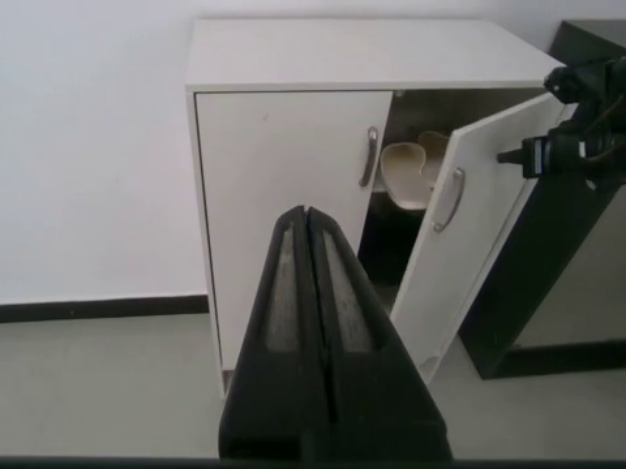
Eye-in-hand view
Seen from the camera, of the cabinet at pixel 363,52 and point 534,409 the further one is point 534,409.
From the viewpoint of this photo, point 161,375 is 98.9 centimetres away.
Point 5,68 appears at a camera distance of 65.3 centimetres.
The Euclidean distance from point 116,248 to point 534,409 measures 106.0 centimetres.
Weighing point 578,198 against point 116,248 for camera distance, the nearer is point 578,198.
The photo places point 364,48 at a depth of 58.4 centimetres.
